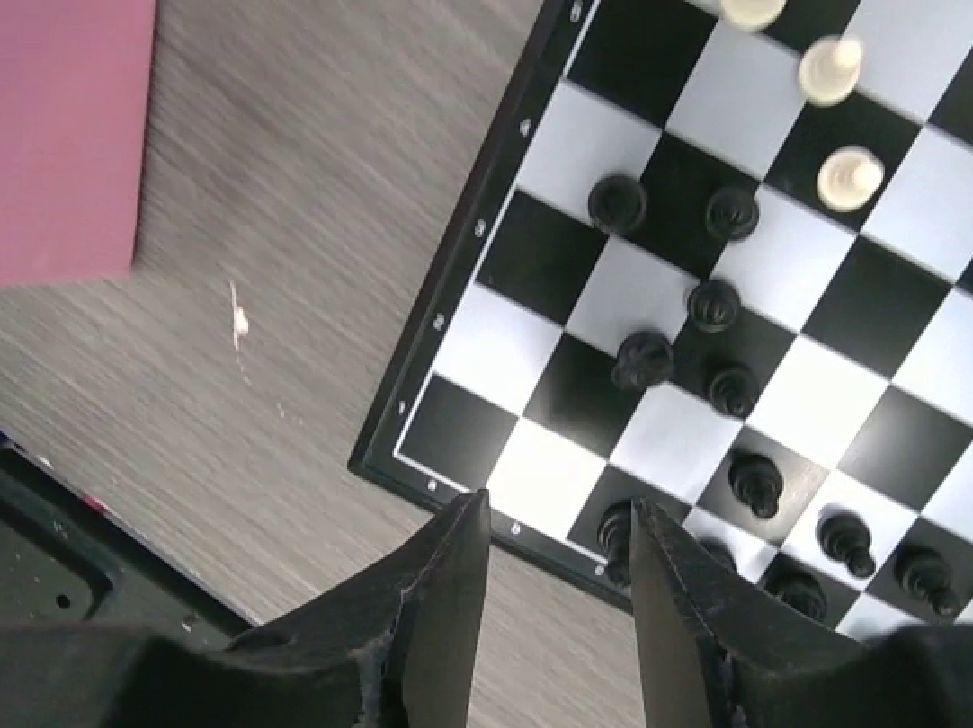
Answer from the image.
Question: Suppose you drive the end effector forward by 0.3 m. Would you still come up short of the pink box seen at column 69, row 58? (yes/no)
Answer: no

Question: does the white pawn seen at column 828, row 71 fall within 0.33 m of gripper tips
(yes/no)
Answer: yes

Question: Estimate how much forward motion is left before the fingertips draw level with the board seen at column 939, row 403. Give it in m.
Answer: 0.059 m

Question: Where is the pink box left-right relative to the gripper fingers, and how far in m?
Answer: left by 0.135 m

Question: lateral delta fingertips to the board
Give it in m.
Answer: right by 0.113 m

